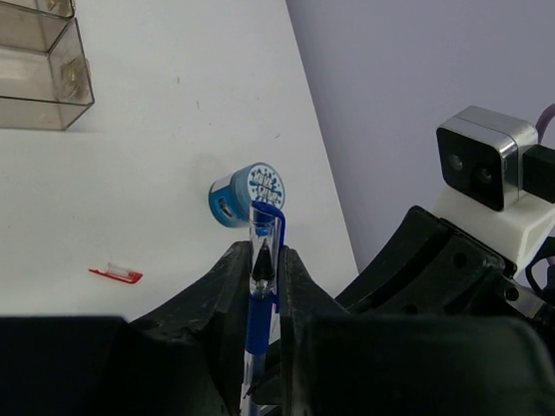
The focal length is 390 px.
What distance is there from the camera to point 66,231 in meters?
0.352

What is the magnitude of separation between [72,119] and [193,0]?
298mm

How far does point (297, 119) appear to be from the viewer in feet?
2.184

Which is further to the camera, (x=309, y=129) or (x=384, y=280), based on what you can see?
(x=309, y=129)

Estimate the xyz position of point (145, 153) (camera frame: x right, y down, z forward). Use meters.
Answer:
(-0.146, -0.061, 0.434)

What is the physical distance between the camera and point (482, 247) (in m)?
0.180

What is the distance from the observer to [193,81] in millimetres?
512

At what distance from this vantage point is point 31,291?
32.1 centimetres

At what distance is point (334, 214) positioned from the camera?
67.7 centimetres

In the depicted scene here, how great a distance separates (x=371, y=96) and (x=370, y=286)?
0.557 meters

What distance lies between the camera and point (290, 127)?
64.5 centimetres

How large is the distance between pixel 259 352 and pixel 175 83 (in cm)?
40.9

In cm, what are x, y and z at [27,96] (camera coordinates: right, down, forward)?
(-22.7, -10.2, 35.5)

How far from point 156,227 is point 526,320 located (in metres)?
0.347

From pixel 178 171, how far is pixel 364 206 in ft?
1.241

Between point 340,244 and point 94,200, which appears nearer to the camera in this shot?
point 94,200

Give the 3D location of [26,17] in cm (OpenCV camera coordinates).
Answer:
(-21.0, -15.9, 32.7)

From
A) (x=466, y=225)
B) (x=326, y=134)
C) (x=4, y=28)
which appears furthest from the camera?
(x=326, y=134)

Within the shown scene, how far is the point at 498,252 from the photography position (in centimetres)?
18.6

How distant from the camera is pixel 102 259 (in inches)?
14.57

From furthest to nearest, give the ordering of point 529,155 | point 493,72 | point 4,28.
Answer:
point 493,72, point 4,28, point 529,155

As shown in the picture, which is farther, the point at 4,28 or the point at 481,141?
the point at 4,28

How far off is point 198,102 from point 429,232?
15.42 inches
